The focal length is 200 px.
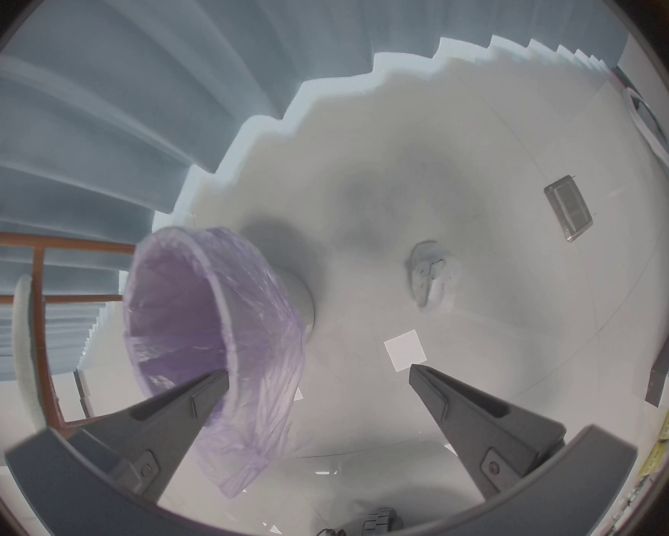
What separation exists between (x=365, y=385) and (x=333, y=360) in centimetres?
7.4

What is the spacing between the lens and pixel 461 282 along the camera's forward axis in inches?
11.85

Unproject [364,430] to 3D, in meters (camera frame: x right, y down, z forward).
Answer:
(0.062, 0.308, 0.308)

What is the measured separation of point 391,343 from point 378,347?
2.4cm

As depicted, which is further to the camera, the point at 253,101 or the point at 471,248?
the point at 253,101

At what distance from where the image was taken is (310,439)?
1.079ft

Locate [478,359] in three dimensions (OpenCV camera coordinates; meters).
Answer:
(0.250, 0.153, 0.278)

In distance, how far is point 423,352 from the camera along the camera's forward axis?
306 mm

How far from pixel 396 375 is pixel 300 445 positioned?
268 mm

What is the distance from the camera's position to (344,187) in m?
0.370

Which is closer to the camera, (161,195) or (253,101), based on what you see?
(253,101)

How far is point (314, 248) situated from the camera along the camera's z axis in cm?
37.7

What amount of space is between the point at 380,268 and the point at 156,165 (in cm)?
59.9

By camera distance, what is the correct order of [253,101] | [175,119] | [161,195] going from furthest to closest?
[161,195] → [253,101] → [175,119]

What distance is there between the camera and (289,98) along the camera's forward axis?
37.9cm

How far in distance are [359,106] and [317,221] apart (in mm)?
279

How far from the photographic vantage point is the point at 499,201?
288 millimetres

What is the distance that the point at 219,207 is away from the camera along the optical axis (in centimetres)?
44.0

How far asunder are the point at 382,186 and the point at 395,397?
0.381 metres

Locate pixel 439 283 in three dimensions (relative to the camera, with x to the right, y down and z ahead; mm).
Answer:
(134, 19, 236)

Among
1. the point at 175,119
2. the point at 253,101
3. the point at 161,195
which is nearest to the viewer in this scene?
the point at 175,119

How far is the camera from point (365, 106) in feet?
1.187
